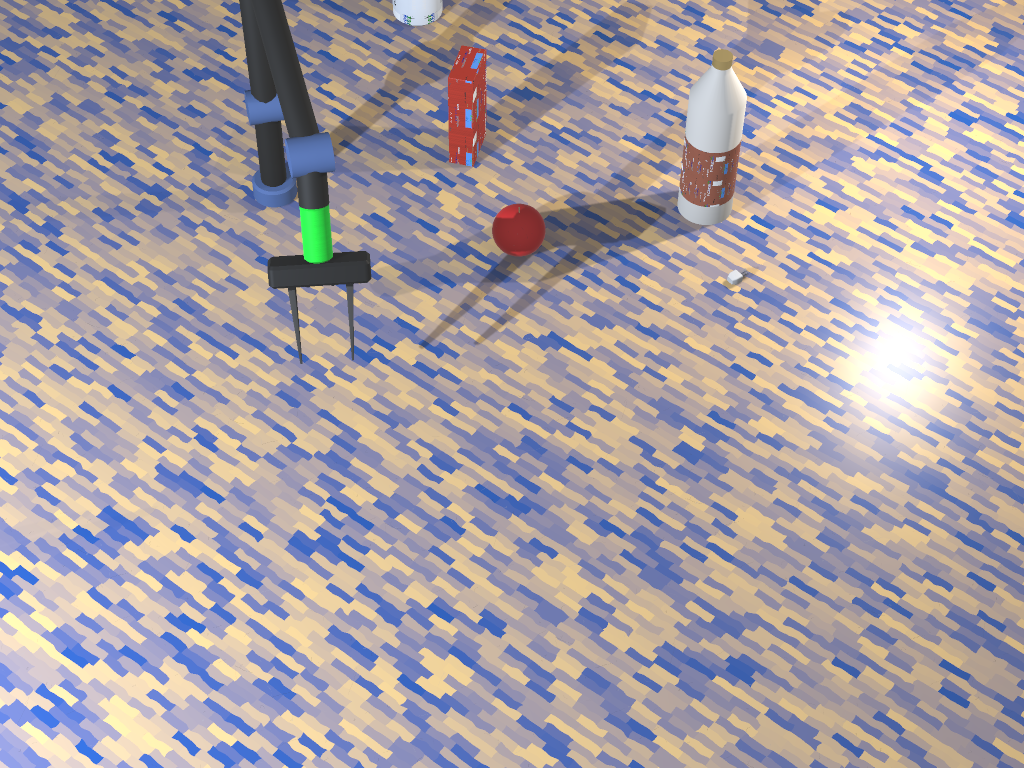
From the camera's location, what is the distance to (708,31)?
135.46 inches

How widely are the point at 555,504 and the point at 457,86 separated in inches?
28.87

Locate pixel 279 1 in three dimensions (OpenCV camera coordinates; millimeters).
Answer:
(-324, -533, 2722)

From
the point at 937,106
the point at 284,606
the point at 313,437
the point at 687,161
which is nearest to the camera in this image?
the point at 284,606

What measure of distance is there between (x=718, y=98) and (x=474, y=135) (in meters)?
0.43

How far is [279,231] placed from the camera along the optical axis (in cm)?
310.3

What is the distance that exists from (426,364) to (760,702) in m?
0.74

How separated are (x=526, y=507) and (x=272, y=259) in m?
0.49

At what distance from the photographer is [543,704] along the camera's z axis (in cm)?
254.3

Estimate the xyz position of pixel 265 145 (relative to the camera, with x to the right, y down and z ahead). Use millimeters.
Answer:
(-385, -372, 3051)

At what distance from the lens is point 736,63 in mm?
3385

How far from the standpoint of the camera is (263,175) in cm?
310.7

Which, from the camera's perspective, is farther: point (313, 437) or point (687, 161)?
point (687, 161)

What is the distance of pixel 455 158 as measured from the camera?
3.20 meters

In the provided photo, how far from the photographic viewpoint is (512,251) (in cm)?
303.6

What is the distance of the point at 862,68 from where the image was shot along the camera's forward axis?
3.38 m

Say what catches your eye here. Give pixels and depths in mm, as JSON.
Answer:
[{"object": "box", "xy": [467, 105], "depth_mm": 3108}]

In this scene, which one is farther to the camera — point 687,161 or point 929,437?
point 687,161
